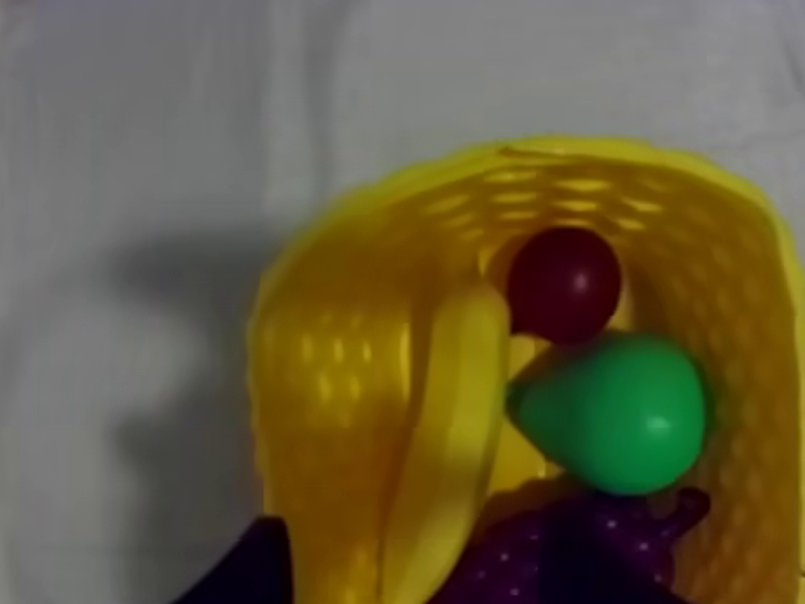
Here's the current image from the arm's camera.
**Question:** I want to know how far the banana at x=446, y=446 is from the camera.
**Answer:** ~26.6 centimetres.

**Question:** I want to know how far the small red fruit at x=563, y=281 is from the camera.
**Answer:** ~27.8 centimetres.

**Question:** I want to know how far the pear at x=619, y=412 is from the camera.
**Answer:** ~25.5 centimetres.

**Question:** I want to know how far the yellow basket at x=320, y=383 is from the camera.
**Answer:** ~26.3 centimetres.

